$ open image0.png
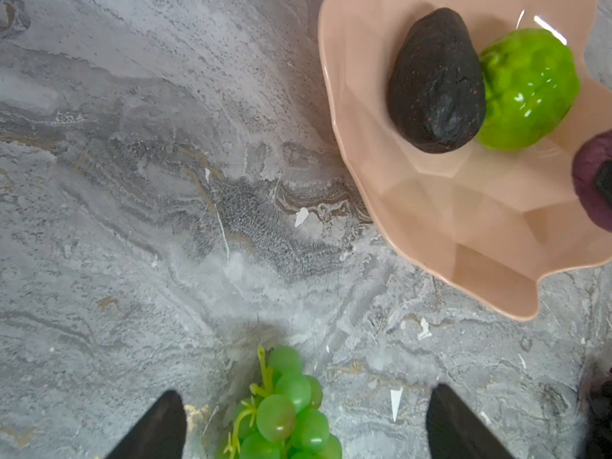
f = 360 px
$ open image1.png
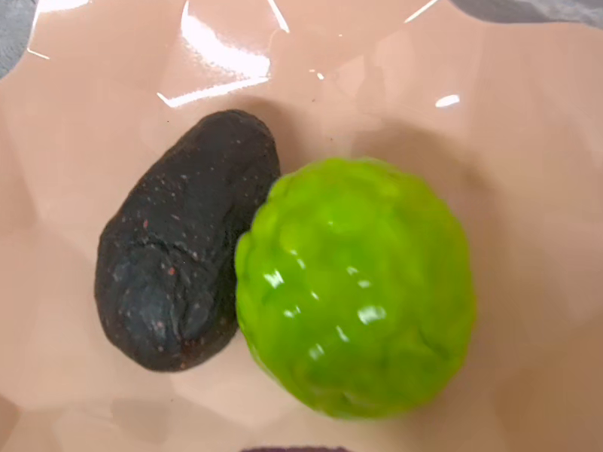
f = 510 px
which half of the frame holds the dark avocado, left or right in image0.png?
right

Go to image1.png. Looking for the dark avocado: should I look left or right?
left

